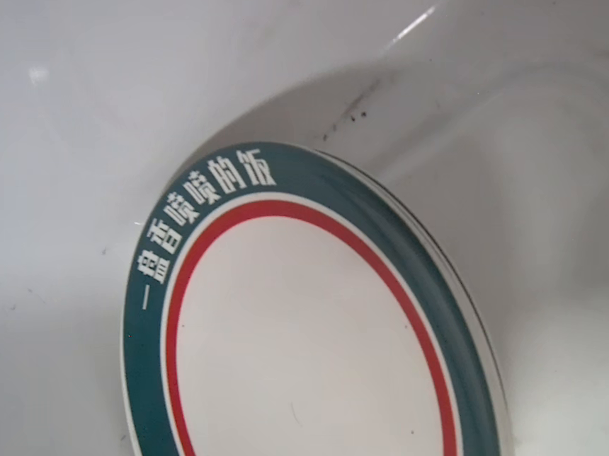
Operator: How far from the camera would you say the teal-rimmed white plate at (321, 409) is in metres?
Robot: 0.161 m
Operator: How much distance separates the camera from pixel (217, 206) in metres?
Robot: 0.174 m
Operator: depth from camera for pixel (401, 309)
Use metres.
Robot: 0.129 m
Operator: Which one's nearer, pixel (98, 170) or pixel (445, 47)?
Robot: pixel (445, 47)
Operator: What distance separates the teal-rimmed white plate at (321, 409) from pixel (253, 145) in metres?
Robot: 0.085 m
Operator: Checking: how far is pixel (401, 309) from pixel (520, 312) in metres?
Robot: 0.035 m
